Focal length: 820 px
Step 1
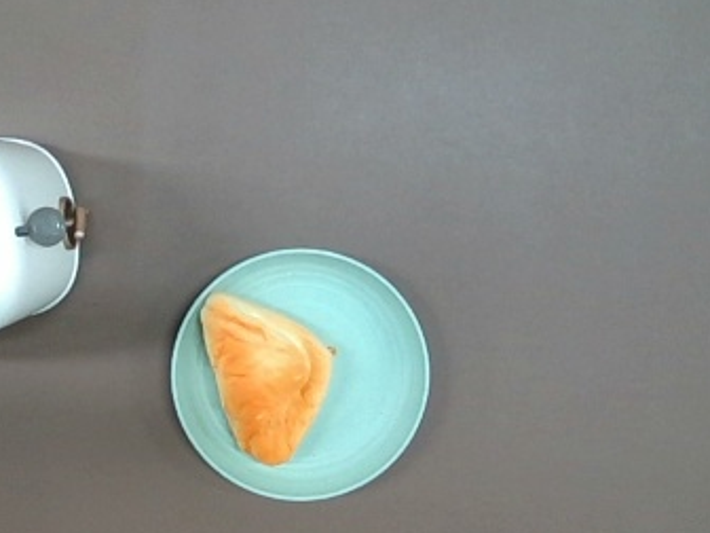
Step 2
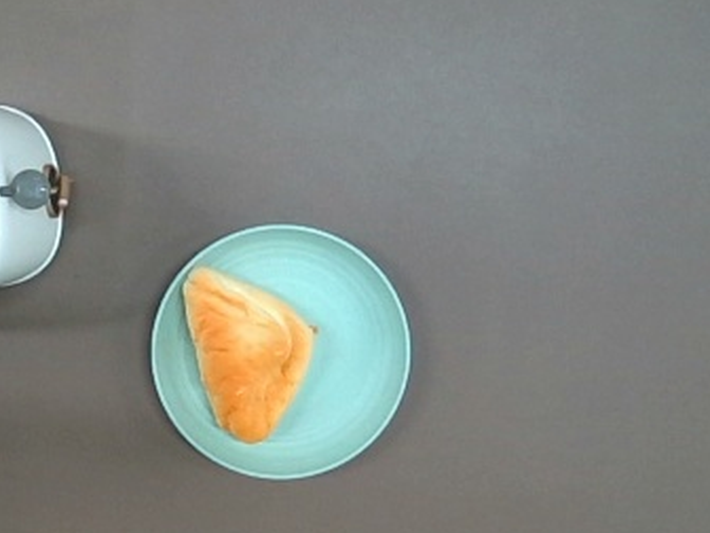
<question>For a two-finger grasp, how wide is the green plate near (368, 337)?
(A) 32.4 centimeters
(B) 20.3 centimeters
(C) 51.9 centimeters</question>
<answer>(B)</answer>
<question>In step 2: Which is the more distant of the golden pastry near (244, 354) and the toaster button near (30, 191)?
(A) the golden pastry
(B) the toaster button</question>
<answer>(A)</answer>
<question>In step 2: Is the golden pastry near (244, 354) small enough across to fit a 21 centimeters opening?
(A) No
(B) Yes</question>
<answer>(B)</answer>
